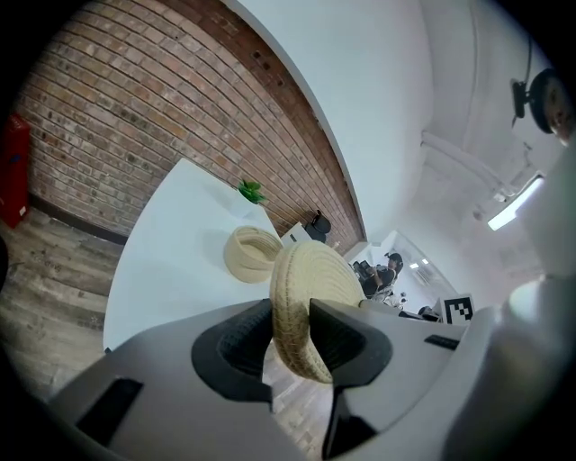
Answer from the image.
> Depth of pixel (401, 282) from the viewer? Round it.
296 cm
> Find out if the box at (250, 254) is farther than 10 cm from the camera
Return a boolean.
True
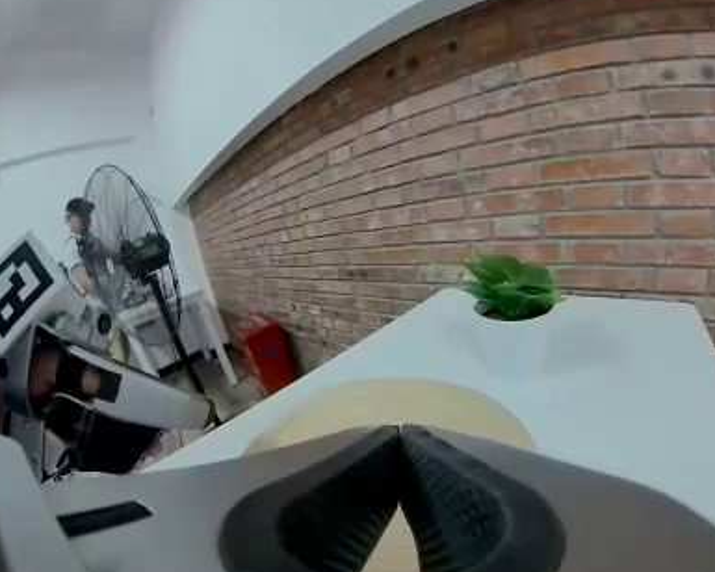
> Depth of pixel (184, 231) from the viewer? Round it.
251 cm
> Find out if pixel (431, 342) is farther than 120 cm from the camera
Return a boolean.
False
